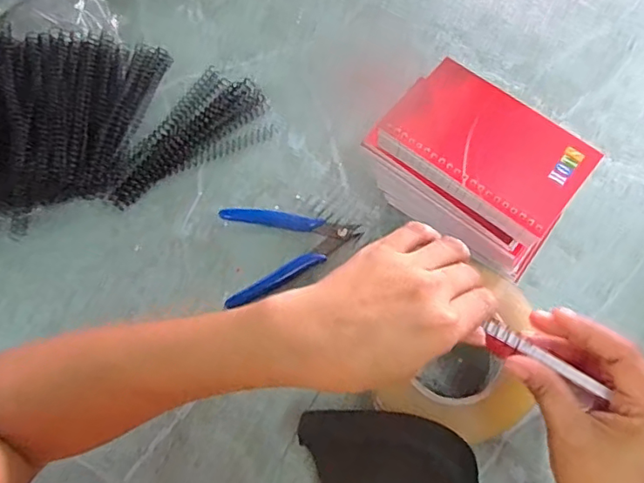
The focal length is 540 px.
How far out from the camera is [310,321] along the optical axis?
27.5 cm

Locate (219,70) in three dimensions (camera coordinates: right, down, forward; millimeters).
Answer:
(-103, -173, 547)

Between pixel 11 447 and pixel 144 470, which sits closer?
pixel 11 447

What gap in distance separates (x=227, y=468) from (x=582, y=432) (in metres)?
0.258

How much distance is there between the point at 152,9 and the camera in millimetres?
596

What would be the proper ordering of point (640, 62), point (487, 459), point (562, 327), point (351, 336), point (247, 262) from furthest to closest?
1. point (640, 62)
2. point (247, 262)
3. point (487, 459)
4. point (562, 327)
5. point (351, 336)

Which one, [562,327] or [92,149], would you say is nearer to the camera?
[562,327]

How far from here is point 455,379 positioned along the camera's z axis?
1.422 feet

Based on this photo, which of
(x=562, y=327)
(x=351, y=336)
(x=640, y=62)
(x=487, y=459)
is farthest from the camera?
(x=640, y=62)

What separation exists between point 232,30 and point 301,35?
0.246ft

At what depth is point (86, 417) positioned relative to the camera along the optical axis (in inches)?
12.15

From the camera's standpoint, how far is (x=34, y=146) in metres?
0.474

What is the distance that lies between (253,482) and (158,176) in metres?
0.278

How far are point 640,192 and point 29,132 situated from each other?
53.9cm

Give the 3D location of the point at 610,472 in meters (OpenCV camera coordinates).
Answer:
(0.151, 0.121, 0.282)

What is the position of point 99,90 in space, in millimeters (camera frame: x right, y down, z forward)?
(-210, -144, 520)

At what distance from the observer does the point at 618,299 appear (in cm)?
44.5

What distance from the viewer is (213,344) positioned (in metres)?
0.290

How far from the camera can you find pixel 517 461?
1.333ft

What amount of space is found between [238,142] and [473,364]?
0.292m

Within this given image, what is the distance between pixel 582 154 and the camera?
14.08 inches

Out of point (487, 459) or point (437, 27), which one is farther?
point (437, 27)

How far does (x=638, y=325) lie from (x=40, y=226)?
0.524 m
